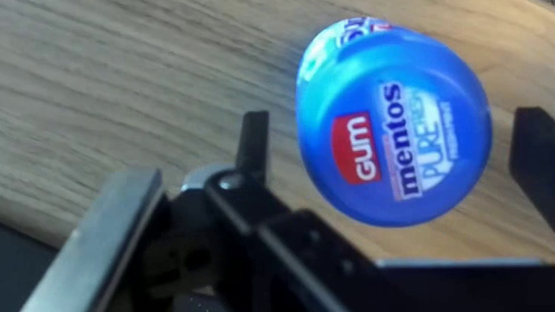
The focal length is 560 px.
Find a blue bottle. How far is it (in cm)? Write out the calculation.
Location: (392, 105)
Edge pixels: (393, 25), (393, 226)
Span in the image = 226 − 25 = 201 px
Actual span ≈ 5.3 cm
Distance = focal length × actual span / span in the image = 560 × 5.3 / 201 = 14.8 cm
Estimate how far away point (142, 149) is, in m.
0.259
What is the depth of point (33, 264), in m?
0.253
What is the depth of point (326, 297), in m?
0.081
